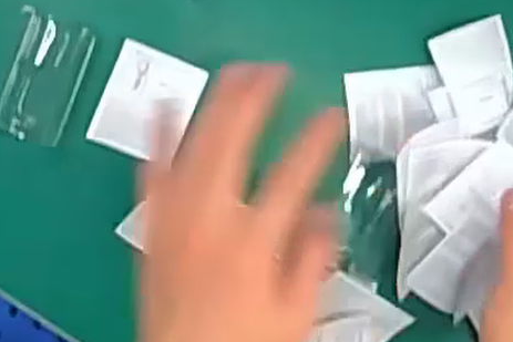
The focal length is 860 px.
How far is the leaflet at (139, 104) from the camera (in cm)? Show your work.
Edge pixels: (170, 54), (128, 155)
Actual size ≈ 6.4 cm
Size in the image = √((170 - 128)² + (155 - 54)²) = 109 px
Distance = focal length × actual size / size in the image = 860 × 6.4 / 109 = 50.5 cm
